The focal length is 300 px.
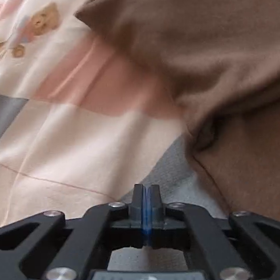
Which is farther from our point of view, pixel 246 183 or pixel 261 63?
pixel 261 63

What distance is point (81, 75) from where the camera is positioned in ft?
0.71

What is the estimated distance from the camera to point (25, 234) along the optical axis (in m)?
0.09

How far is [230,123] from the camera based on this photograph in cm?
16.5

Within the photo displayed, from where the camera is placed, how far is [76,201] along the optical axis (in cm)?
17.5

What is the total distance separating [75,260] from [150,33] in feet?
0.55

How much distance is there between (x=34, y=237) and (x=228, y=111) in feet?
0.41

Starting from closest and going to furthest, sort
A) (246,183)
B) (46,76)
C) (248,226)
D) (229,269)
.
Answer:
1. (229,269)
2. (248,226)
3. (246,183)
4. (46,76)

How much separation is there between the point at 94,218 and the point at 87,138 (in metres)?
0.10

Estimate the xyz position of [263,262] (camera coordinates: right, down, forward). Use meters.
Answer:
(0.033, 0.034, 0.071)

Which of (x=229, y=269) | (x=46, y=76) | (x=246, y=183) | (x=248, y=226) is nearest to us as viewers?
(x=229, y=269)

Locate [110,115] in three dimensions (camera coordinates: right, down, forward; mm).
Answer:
(-19, -16, 197)

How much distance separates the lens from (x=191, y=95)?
172 mm

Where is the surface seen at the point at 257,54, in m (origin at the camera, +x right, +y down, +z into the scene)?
(0.076, -0.054, 0.175)

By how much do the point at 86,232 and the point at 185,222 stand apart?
3.6 cm

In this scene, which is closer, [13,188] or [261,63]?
[261,63]

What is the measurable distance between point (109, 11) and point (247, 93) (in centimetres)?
12.2

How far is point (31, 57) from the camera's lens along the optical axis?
237mm

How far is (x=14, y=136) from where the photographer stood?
0.22 meters

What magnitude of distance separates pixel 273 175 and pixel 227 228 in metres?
0.06

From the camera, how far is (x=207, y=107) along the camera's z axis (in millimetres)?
161

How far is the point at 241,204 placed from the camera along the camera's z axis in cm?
13.8

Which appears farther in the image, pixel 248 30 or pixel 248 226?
pixel 248 30
